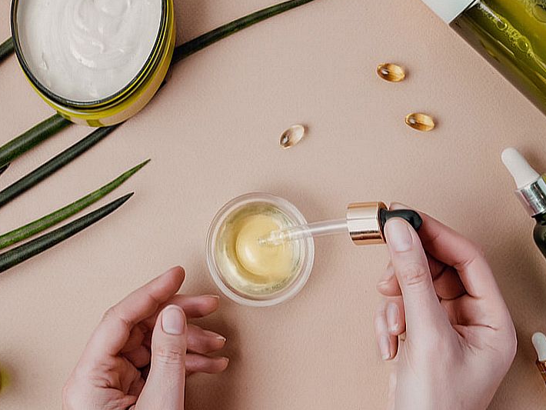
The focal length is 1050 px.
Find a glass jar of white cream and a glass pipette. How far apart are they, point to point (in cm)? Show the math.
Glass jar of white cream: pixel (93, 26), depth ≈ 50.0 cm
Glass pipette: pixel (351, 225), depth ≈ 47.9 cm
Gap across the image ≈ 15.4 cm
Depth gap = 50.0 - 47.9 = 2.1 cm
Distance = sqrt(gap across the image^2 + depth gap^2) = sqrt(15.4^2 + 2.1^2) = 15.5 cm
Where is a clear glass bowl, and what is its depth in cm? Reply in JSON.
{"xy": [225, 253], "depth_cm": 52.7}
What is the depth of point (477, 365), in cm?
49.1
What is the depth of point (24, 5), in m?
0.504
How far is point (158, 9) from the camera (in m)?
0.501
